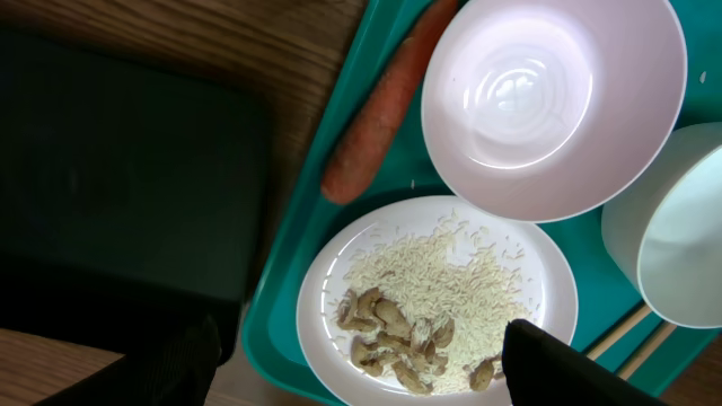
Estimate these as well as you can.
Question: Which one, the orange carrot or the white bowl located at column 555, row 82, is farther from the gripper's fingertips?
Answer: the white bowl

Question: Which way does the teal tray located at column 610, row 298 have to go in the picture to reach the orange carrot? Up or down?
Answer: up

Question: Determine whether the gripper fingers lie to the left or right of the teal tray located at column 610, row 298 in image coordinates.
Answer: left

